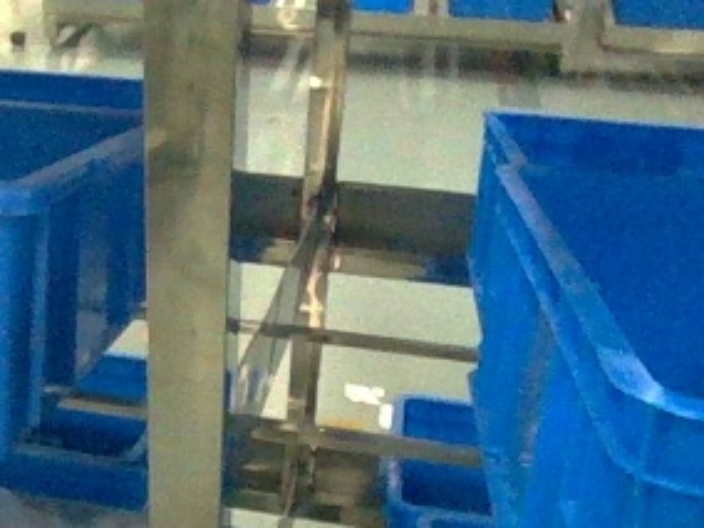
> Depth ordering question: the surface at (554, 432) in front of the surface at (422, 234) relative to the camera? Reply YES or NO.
YES.
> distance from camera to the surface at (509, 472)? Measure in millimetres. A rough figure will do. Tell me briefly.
Roughly 603 millimetres.
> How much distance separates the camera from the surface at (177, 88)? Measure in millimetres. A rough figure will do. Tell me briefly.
That's 402 millimetres.
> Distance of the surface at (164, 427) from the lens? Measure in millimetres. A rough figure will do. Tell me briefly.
Depth: 476 millimetres.
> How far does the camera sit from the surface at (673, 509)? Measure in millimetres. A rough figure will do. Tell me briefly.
354 millimetres from the camera.
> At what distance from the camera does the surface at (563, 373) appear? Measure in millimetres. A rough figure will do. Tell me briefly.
It's 459 millimetres away.
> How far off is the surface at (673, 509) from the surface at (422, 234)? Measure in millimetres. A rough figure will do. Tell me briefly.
approx 916 millimetres
